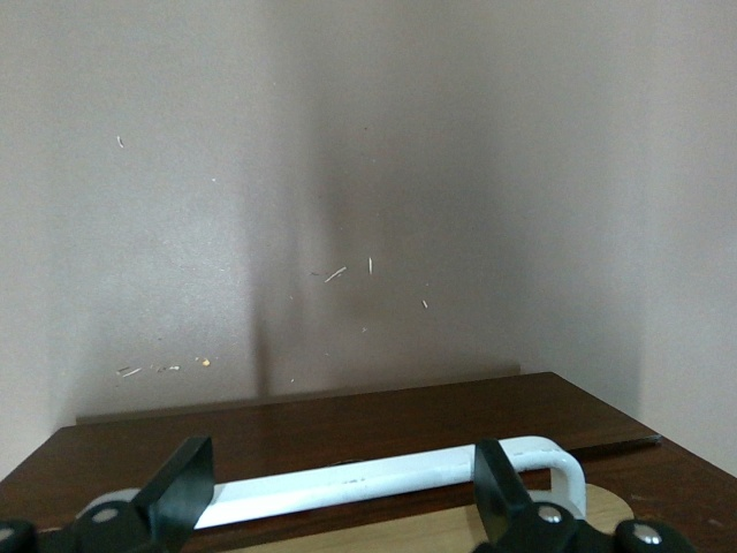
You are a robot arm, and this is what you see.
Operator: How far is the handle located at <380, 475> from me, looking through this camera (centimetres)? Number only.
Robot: 15.5
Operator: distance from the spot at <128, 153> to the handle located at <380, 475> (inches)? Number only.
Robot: 9.1
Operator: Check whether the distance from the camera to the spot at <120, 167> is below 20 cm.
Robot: no
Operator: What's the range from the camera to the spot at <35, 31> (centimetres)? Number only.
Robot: 24.4
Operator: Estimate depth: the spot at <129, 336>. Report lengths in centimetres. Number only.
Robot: 27.3
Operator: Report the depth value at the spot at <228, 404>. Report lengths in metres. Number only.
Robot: 0.291
